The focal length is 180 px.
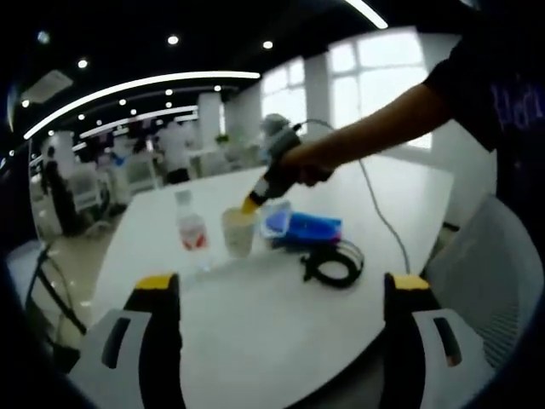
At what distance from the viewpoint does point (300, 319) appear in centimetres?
23.1

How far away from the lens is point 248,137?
215.51 inches

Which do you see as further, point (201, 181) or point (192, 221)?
point (201, 181)

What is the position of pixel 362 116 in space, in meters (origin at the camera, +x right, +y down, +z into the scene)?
(1.287, -1.291, 2.378)

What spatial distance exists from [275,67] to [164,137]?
3.227 m

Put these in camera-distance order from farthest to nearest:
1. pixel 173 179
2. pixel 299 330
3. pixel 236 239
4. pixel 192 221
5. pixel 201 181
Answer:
pixel 173 179
pixel 201 181
pixel 236 239
pixel 192 221
pixel 299 330

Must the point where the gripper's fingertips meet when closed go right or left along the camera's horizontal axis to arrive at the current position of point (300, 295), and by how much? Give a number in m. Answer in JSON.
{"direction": "right", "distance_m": 0.039}

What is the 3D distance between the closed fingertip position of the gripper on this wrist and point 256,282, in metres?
0.219

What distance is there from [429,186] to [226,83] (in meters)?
5.853

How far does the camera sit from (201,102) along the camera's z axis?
4.782 m

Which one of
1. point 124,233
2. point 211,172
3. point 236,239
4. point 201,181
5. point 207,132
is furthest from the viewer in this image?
point 207,132

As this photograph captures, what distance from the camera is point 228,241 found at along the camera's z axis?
1.099ft

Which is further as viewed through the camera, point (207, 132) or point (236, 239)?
point (207, 132)

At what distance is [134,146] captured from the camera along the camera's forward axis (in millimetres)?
2262

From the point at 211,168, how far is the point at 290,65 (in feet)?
9.363

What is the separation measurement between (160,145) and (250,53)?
10.039 feet

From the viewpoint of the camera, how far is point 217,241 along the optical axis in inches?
17.48

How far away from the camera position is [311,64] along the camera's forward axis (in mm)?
2790

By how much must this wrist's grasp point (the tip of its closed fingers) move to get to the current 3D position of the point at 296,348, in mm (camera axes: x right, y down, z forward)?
(27, 150, 59)

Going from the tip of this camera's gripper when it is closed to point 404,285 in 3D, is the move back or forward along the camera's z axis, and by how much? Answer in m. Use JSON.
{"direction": "back", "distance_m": 0.050}

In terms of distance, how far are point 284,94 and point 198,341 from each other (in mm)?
4397

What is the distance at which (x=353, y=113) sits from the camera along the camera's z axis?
2.493m

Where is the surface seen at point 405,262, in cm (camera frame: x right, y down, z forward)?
(28.1, 13.8, 31.3)

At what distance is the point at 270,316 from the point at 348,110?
3060 millimetres

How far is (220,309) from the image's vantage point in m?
0.248

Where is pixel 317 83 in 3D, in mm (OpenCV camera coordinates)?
(718, -2180, 2857)

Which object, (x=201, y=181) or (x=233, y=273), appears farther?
(x=201, y=181)
